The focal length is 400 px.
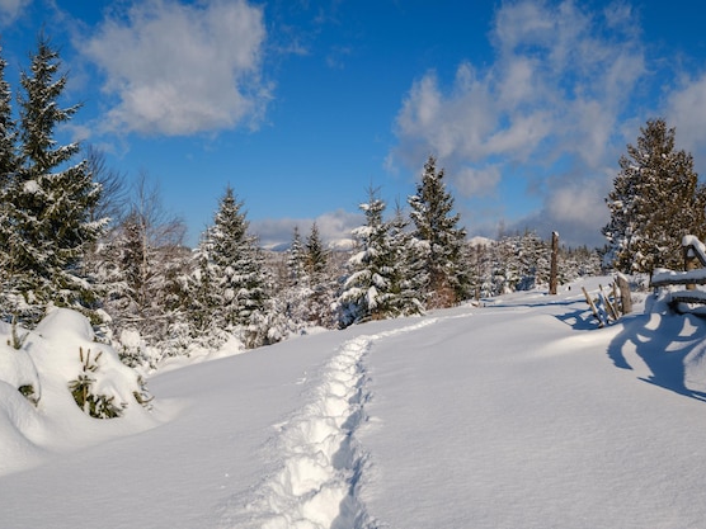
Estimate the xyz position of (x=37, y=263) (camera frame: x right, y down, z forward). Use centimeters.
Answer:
(-936, -4, 1177)

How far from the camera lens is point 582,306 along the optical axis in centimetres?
1451

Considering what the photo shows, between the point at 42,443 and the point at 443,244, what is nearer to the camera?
the point at 42,443

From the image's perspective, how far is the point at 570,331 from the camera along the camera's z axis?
9.27 meters

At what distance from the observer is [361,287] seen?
22.5 metres

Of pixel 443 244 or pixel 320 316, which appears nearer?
pixel 443 244

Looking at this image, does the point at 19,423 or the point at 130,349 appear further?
the point at 130,349

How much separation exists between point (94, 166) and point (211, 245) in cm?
638

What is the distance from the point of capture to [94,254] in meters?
16.4

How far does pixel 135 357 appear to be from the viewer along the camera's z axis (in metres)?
10.2

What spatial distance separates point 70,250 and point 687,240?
15.5m

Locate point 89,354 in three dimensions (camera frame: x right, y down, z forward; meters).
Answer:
(-3.63, 1.24, 5.49)

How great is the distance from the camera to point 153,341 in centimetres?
2037

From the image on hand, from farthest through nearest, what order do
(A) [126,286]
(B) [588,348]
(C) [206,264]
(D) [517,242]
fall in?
(D) [517,242], (C) [206,264], (A) [126,286], (B) [588,348]

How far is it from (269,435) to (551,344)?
559cm

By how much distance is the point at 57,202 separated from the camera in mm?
11859

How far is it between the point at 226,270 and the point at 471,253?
4143 cm

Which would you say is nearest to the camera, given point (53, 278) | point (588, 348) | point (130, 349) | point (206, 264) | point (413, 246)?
point (588, 348)

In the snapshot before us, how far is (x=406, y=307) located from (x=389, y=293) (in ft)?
6.09

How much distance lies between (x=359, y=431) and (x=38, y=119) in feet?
46.3

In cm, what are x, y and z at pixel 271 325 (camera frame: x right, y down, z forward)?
(-434, 323, 2133)

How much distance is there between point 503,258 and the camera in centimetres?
5266

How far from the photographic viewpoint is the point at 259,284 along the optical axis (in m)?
22.3
